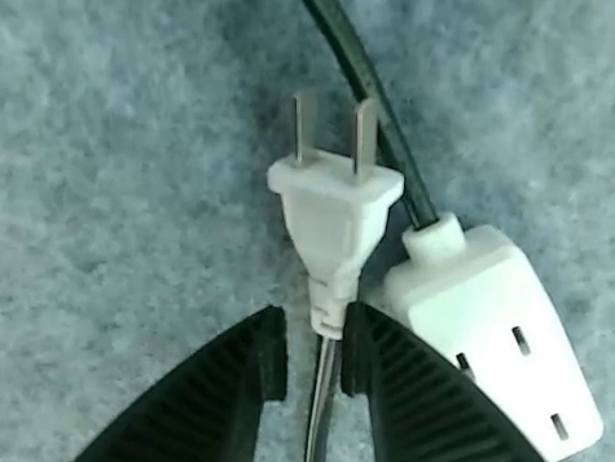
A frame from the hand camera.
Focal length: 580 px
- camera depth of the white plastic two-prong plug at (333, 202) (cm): 9.8
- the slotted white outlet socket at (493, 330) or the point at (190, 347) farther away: point at (190, 347)
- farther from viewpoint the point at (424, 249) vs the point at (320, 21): point at (424, 249)
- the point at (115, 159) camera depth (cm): 11.7
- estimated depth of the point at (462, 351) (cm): 11.3
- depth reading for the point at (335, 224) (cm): 10.0
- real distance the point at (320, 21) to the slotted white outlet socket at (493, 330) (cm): 6.6
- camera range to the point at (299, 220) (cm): 10.5
